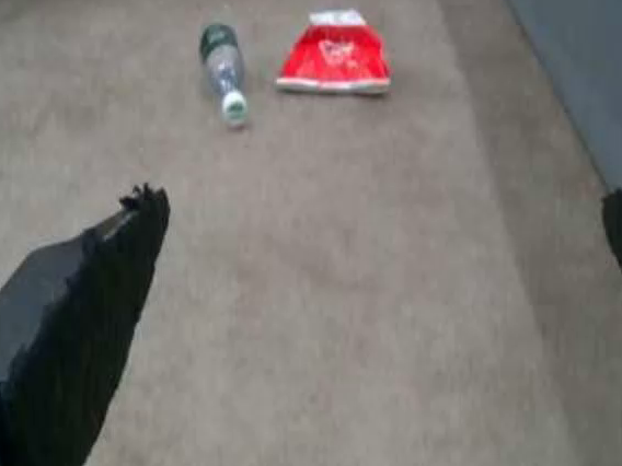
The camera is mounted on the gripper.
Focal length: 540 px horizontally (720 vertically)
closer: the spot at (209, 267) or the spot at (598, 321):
The spot at (598, 321).
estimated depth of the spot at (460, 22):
91.6 centimetres.
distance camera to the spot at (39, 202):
61.9 centimetres.
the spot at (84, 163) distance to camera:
67.1 centimetres.
